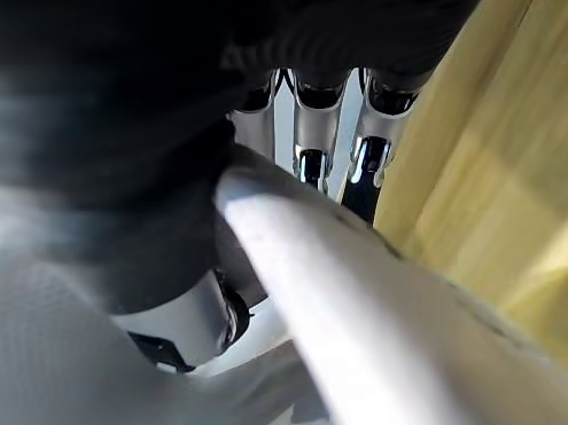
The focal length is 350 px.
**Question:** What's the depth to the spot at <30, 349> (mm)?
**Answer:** 104

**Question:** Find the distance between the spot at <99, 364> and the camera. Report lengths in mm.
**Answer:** 114

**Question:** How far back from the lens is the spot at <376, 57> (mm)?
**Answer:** 71

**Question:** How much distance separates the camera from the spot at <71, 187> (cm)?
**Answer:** 5.3

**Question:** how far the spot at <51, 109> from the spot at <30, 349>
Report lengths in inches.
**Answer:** 3.8

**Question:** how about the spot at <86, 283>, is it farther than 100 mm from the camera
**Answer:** Nope

